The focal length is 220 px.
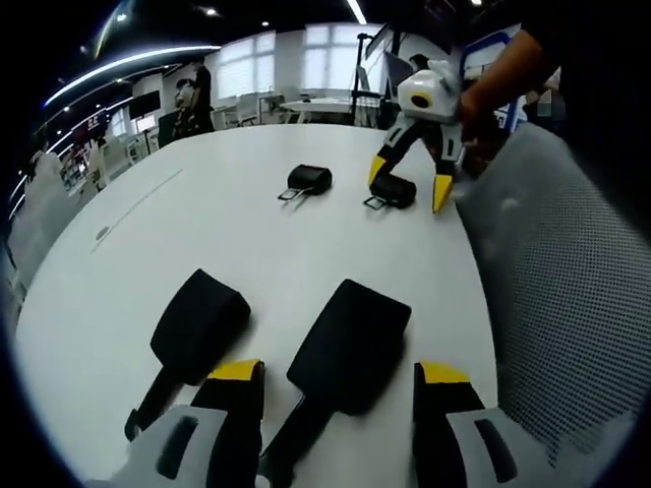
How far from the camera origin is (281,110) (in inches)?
114.05

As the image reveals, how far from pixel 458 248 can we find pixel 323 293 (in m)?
0.157

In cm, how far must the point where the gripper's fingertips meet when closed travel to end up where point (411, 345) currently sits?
5.5

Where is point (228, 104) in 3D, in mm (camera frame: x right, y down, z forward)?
(-1625, -2374, 2330)

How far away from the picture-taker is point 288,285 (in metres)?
0.171

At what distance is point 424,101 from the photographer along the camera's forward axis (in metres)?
0.191

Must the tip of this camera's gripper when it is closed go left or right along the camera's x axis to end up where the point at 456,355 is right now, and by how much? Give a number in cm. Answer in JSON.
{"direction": "right", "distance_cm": 8.6}

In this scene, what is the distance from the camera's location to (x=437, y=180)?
235 millimetres

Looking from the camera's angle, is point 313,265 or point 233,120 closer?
point 313,265

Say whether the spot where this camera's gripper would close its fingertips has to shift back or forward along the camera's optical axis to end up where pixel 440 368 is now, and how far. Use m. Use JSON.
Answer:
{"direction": "back", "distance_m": 0.022}

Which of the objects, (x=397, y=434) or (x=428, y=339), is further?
(x=428, y=339)

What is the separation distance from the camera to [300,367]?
4.08 inches

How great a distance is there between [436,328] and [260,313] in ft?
0.441

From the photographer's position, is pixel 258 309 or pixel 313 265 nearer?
pixel 258 309

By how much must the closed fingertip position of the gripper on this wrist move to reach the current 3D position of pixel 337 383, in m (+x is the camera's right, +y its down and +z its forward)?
(-0.002, 0.004, -0.020)

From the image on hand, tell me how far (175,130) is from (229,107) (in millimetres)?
1015

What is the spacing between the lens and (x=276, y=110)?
9.436 ft

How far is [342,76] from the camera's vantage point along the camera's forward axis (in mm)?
2731

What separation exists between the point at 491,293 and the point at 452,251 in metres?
0.064

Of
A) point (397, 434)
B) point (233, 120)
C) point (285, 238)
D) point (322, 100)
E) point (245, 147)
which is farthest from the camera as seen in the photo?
point (233, 120)

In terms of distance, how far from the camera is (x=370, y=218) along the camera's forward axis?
23.9 centimetres

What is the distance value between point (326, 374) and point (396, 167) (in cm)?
36.6

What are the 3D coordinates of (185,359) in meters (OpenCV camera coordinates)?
(-0.092, 0.061, 0.099)

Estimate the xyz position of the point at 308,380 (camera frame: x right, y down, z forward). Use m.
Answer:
(-0.014, 0.063, 0.099)

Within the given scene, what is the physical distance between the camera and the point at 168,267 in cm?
17.6

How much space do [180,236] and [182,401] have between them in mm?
190

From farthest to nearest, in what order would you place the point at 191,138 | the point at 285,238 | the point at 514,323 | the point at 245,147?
the point at 191,138, the point at 245,147, the point at 285,238, the point at 514,323
